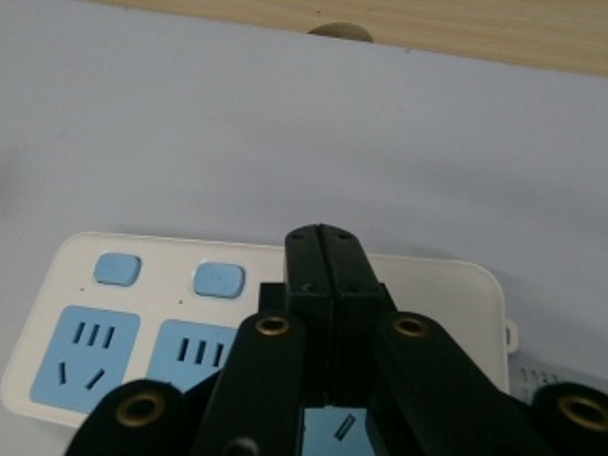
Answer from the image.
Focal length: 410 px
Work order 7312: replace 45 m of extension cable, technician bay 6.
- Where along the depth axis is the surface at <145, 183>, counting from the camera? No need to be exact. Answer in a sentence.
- From the viewpoint of this photo, the surface at <145, 183> is 20 centimeters away.
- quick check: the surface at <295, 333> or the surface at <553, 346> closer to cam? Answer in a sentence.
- Looking at the surface at <295, 333> and the surface at <553, 346>, the camera sits closer to the surface at <295, 333>.
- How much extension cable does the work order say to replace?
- 45 m
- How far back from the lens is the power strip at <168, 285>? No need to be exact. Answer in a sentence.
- By my estimate, the power strip at <168, 285> is 14 centimeters from the camera.
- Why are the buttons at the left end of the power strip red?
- They aren't red; the buttons there are light blue.
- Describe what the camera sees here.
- A black gripper with its fingers closed reaches in over a white power strip with light blue sockets and buttons. The strip lies on a pale grey surface, and a strip of light wood grain shows along the top of the view.
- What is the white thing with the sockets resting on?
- It is resting on a plain, pale grey surface.
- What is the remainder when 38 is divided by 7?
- The remainder is 3, because 7 times 5 is 35.
